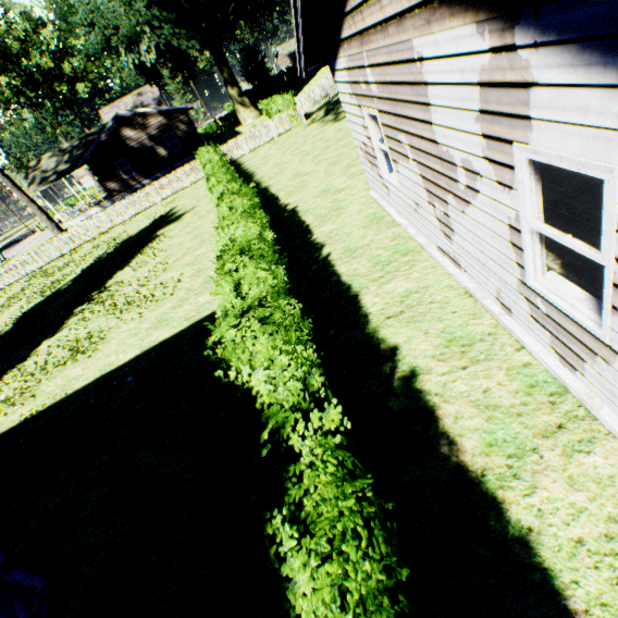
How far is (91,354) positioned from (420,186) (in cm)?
984

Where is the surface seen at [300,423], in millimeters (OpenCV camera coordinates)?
(-67, 948, 2922)

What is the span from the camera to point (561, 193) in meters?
6.36

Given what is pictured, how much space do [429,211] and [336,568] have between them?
540 centimetres

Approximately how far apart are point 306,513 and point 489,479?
2.22 m

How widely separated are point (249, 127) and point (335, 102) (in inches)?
667

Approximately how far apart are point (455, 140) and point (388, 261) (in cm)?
349

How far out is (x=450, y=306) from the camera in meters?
5.58

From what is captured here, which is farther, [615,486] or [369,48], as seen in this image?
[369,48]

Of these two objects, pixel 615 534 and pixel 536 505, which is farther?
pixel 536 505

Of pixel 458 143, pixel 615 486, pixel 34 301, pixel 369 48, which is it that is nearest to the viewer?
pixel 615 486

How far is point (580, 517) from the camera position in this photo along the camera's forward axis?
10.1 feet

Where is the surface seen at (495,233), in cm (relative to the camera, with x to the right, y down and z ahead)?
(217, -89, 400)

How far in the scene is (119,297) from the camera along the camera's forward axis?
12.9m

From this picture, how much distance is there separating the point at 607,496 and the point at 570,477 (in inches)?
11.0

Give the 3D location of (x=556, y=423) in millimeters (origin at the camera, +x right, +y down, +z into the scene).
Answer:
(2612, 1206, 3682)

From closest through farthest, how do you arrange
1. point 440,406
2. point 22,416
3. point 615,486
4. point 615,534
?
point 615,534, point 615,486, point 440,406, point 22,416

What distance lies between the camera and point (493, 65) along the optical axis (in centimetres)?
274

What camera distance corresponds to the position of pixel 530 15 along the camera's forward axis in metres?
2.19

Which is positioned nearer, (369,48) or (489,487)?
(489,487)

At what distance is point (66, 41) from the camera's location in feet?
110

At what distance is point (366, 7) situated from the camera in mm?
4605

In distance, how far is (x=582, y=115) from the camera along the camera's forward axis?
2167 mm
